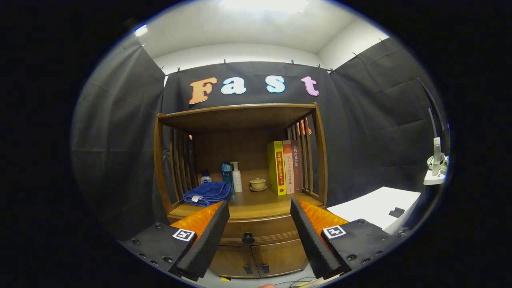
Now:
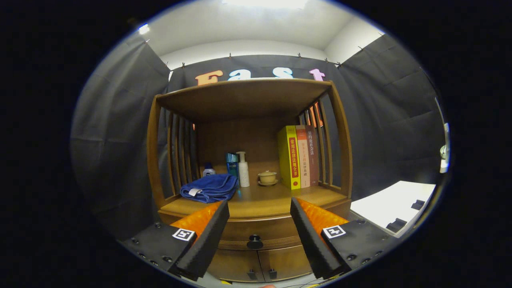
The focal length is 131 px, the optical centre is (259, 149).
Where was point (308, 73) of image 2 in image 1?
[299, 81]
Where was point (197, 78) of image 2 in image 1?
[191, 85]
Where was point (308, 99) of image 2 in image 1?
[294, 117]
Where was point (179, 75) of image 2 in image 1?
[174, 80]
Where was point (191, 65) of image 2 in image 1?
[186, 70]
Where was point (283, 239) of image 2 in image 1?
[271, 236]
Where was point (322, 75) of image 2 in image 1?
[313, 83]
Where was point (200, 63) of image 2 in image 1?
[195, 69]
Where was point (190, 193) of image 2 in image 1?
[193, 199]
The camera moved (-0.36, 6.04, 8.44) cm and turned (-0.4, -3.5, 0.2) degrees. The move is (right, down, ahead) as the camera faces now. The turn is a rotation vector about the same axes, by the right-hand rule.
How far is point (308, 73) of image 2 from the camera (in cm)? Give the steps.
Match in image 1: (299, 81)
Lens distortion: too large to triangulate
Depth ≈ 122.1 cm
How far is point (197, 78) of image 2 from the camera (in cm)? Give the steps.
Match in image 1: (191, 85)
Lens distortion: too large to triangulate
Depth ≈ 114.7 cm
